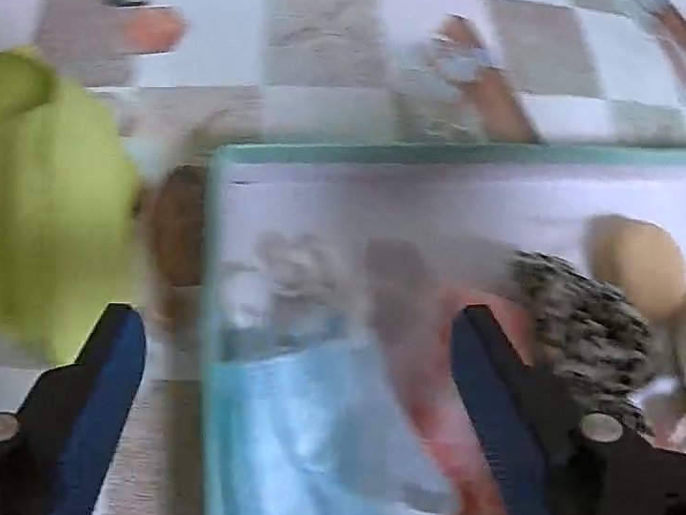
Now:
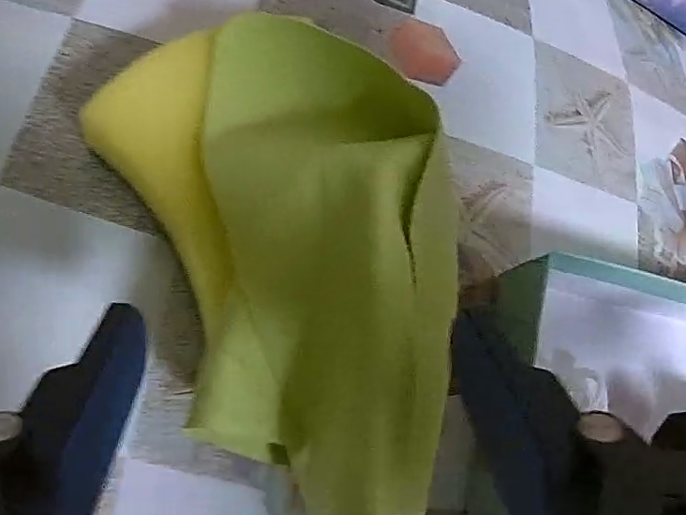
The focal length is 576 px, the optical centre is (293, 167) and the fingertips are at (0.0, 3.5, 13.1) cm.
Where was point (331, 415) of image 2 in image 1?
[23, 302]
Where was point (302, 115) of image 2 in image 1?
[4, 112]
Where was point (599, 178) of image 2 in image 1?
[337, 77]
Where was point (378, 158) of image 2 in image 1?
[19, 126]
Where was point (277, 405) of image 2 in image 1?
[2, 299]
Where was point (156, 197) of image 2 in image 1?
out of view
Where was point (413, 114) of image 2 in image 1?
[50, 88]
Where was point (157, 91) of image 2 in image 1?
out of view
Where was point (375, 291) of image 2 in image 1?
[19, 214]
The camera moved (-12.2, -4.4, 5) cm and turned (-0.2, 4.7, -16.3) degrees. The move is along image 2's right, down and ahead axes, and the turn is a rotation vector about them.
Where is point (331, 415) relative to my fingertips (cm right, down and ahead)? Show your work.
In image 1: (23, 302)
Lens distortion: too large to triangulate
Depth ≈ 11.8 cm
Right of the camera ≈ 0.8 cm
Down from the camera ≈ 5.4 cm
Offset = (right, down, depth) − fingertips = (0.8, 5.4, 11.8) − (0.0, 3.5, 13.1) = (0.8, 1.9, -1.3) cm
Between the fingers? maybe
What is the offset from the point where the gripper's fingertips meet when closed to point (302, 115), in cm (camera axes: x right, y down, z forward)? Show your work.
In image 1: (4, 112)
Lens distortion: too large to triangulate
Depth ≈ 15.3 cm
Right of the camera = (x − centre x) × depth ÷ focal length = (302 − 293) × 15.3 ÷ 576 = 0.2 cm
Down from the camera = (y − centre y) × depth ÷ focal length = (115 − 167) × 15.3 ÷ 576 = -1.4 cm
Offset = (right, down, depth) − fingertips = (0.2, -1.4, 15.3) − (0.0, 3.5, 13.1) = (0.2, -4.9, 2.2) cm
Between the fingers? no
